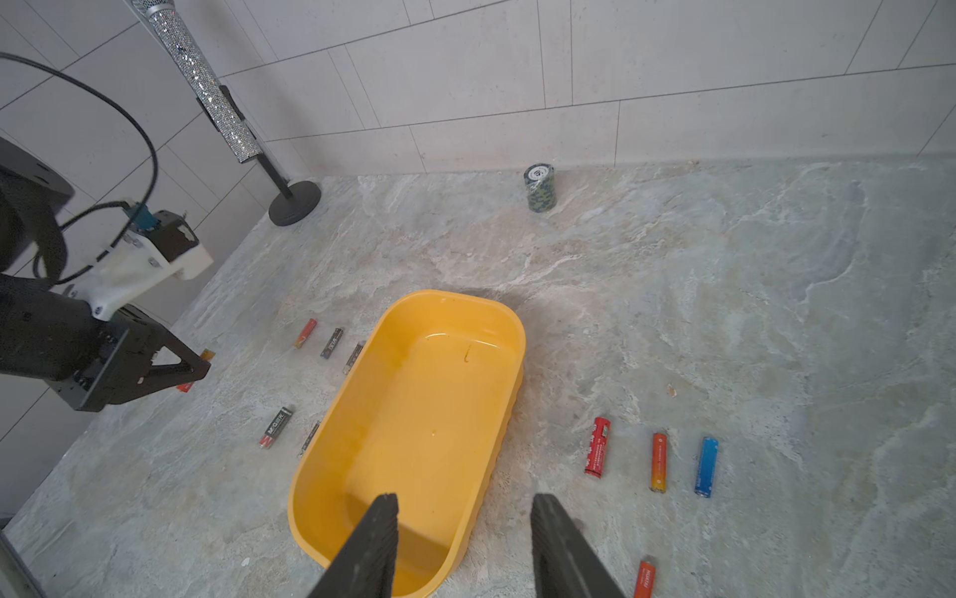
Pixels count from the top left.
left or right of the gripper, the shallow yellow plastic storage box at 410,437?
left

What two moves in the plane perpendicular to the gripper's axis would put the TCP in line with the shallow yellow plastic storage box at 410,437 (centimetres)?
5.9 to the left / 18.0 down

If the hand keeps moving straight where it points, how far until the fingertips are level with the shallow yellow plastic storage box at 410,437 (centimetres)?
20.6

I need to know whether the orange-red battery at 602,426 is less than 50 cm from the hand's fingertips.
yes

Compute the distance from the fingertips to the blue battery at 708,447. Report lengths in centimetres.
27.2

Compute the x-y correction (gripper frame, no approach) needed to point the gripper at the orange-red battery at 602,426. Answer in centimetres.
12.3 to the right / 12.9 down

